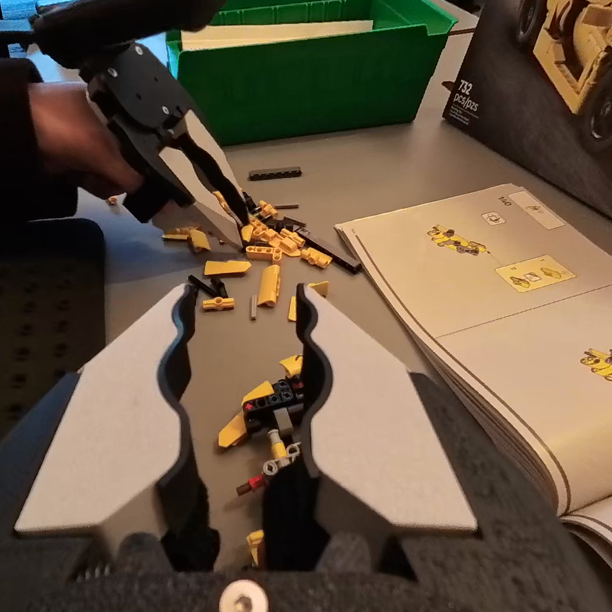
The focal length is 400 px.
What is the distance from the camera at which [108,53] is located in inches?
9.90

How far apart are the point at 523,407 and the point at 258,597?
23.5 centimetres

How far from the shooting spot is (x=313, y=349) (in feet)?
0.337

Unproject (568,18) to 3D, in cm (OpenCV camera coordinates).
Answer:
(21.3, -23.8, 39.3)

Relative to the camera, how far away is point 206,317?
30.2cm

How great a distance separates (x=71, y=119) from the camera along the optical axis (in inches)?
10.80

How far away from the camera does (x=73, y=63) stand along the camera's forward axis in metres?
0.249

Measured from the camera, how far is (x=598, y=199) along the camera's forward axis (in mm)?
410

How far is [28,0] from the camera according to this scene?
318.1 cm

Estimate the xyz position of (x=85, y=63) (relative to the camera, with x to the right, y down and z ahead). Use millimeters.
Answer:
(-142, -151, 245)

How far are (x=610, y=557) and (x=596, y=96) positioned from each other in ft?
1.186

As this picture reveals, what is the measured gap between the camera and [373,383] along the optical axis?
92 millimetres

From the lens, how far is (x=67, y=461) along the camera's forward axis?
65 mm

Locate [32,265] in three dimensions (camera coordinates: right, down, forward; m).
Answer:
(-0.221, -0.030, 0.293)
